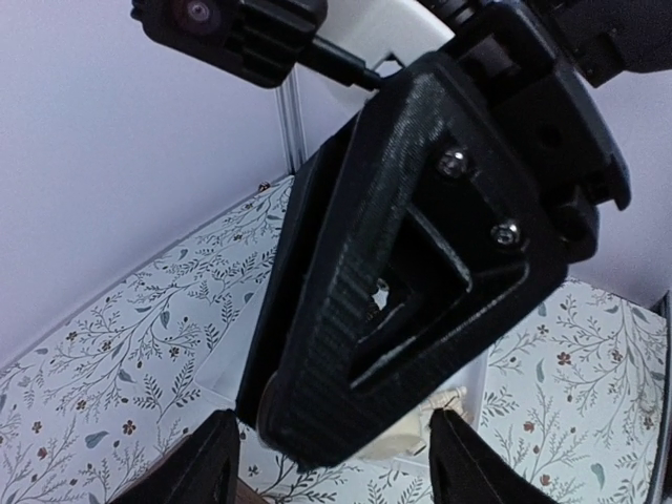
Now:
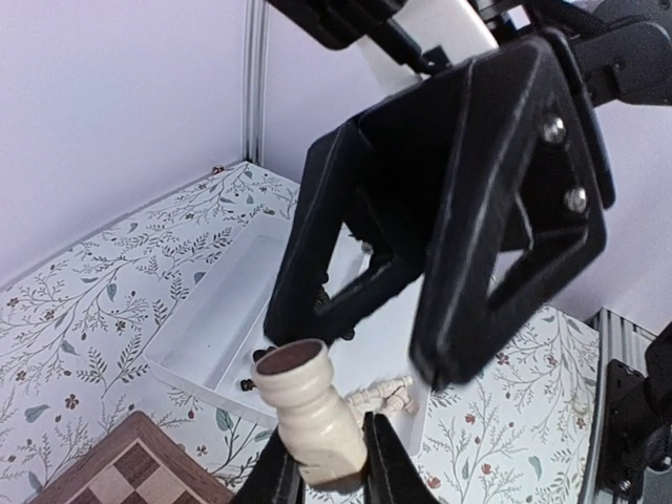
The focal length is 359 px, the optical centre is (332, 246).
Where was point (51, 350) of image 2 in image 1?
[109, 379]
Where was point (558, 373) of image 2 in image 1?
[623, 369]
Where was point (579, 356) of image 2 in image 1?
[645, 348]
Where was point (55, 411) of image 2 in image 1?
[113, 436]
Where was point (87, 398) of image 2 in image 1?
[144, 423]
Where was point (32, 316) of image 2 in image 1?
[90, 348]
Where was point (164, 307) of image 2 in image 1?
[216, 330]
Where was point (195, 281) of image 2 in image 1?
[245, 303]
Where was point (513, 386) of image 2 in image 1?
[576, 388]
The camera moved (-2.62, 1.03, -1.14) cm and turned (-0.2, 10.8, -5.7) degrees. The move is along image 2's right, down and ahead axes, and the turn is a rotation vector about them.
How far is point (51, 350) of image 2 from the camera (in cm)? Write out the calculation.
Match in image 1: (109, 379)
Lens distortion: too large to triangulate
Depth ≈ 30.5 cm
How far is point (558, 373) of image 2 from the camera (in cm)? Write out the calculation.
Match in image 1: (623, 369)
Lens distortion: too large to triangulate
Depth ≈ 36.8 cm
